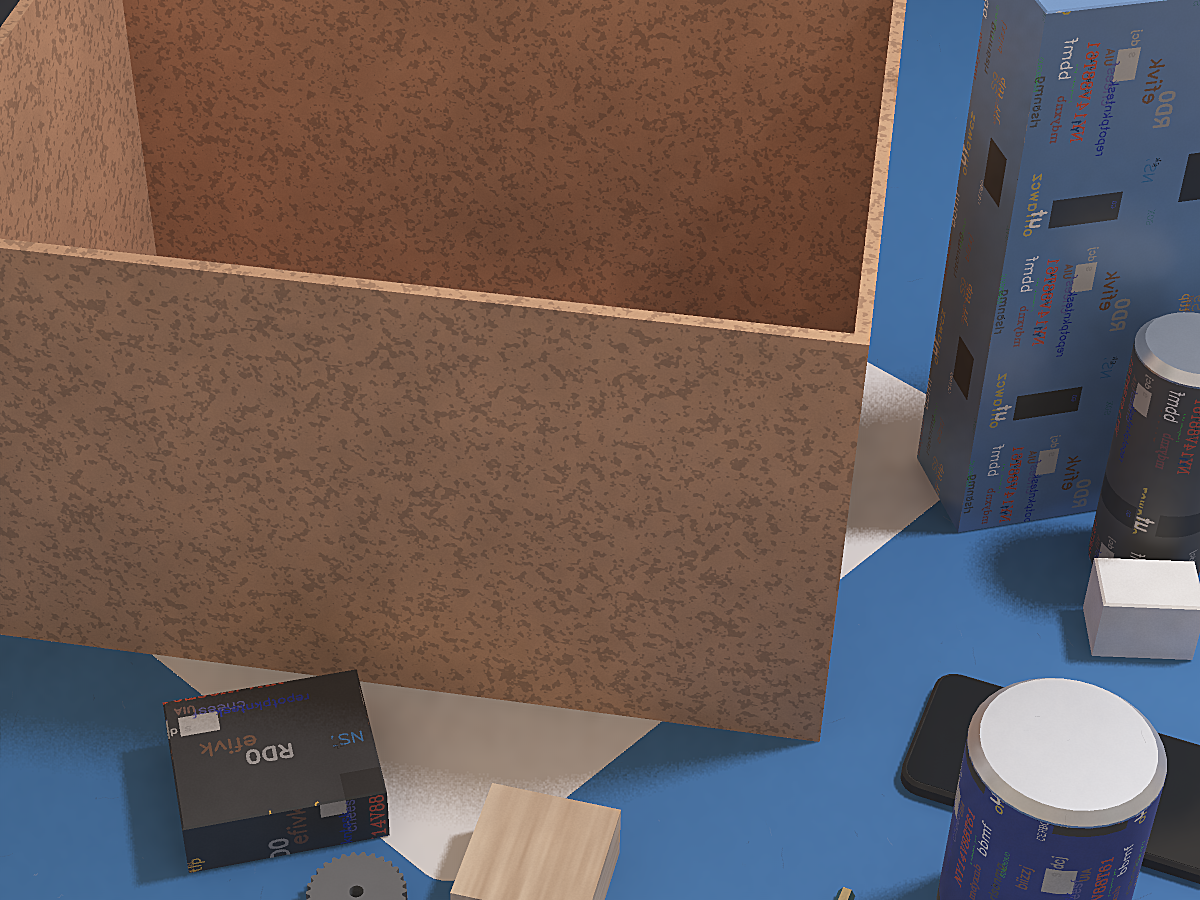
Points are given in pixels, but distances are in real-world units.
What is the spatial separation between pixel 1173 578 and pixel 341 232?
0.480 m

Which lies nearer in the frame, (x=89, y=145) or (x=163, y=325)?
(x=163, y=325)

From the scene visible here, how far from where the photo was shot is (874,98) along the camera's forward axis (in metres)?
1.099

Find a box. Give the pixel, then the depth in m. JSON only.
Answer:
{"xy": [275, 770], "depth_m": 0.916}

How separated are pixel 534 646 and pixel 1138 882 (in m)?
0.272

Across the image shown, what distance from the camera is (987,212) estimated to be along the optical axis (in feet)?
3.223

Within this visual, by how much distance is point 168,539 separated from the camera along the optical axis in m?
0.956

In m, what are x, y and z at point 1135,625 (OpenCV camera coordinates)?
(0.242, 0.079, 1.001)

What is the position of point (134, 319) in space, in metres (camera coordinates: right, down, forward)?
(-0.184, -0.052, 0.879)

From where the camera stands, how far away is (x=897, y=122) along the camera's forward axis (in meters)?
1.361

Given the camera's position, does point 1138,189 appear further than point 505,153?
No

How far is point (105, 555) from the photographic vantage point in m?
0.968

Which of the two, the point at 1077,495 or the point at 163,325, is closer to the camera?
the point at 163,325

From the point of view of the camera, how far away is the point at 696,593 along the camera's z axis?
92.7cm

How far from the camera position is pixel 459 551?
3.061 feet

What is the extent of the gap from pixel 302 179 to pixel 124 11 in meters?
0.127

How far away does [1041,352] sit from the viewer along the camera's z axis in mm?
1013

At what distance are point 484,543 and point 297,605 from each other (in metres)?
0.098
